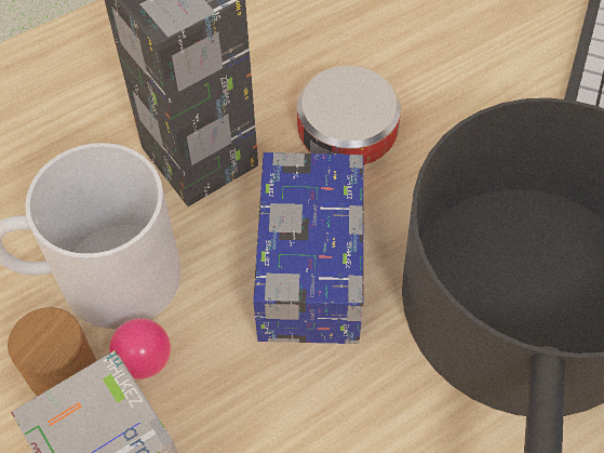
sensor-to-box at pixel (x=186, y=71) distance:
64.6 cm.
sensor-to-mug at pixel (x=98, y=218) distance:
74.5 cm.
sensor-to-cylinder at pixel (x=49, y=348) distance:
65.1 cm.
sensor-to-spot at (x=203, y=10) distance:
62.2 cm.
